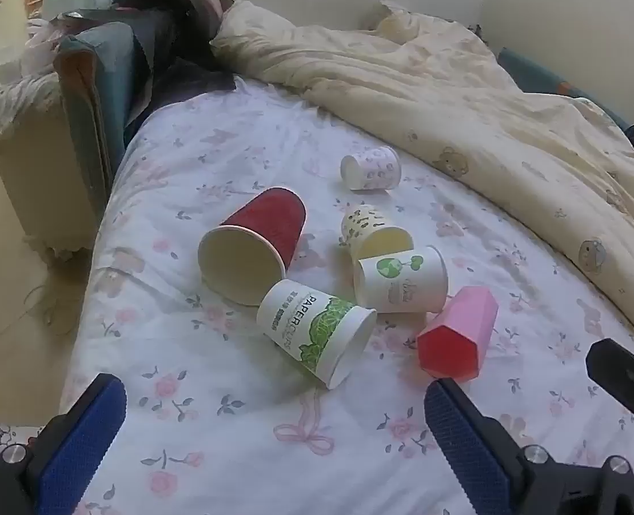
When the cream duvet near (472, 99) and the small patterned cup near (369, 170) are compared by camera distance, the farther is the cream duvet.
When the yellow-lined cup near (372, 230) and the point at (529, 114) are compared by camera distance, the farther is the point at (529, 114).
When the green-and-white paper cup near (314, 330) and the point at (407, 92) are compared by camera distance, the farther is the point at (407, 92).
